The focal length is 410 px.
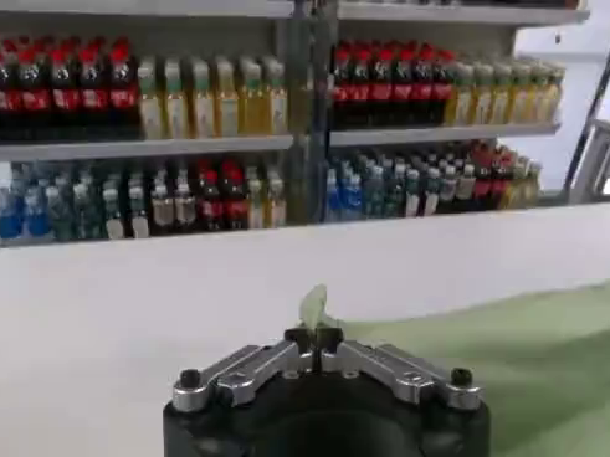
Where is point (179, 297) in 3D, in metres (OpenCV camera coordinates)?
(-0.134, 0.074, 0.431)

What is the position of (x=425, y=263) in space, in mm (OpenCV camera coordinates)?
(149, 44, 515)

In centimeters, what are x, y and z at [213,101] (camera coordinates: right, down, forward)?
(-26.3, -36.3, 116.2)

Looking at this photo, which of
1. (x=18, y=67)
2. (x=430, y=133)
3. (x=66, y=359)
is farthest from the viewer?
(x=430, y=133)

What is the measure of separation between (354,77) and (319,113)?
0.204m

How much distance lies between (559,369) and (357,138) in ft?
3.338

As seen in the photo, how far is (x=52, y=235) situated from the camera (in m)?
1.178

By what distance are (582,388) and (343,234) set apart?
1.028 feet

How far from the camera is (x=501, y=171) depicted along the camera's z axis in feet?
4.962

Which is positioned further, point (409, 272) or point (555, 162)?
point (555, 162)

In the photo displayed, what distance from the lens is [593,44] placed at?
6.891 feet

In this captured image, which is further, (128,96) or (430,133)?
(430,133)

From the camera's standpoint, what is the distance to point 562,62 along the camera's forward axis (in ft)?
6.869

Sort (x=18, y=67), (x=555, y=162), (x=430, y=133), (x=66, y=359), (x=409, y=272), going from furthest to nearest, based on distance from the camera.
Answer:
1. (x=555, y=162)
2. (x=430, y=133)
3. (x=18, y=67)
4. (x=409, y=272)
5. (x=66, y=359)

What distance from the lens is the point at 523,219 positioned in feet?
2.125

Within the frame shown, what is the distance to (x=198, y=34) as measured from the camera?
132.6 cm

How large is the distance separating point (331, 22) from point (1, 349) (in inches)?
39.83

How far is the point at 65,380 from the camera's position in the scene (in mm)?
327

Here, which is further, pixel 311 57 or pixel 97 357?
pixel 311 57

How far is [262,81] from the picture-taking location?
1.208 meters

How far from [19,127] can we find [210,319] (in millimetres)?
1002

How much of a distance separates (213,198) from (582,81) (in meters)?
2.067

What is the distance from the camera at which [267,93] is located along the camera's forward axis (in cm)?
120.2
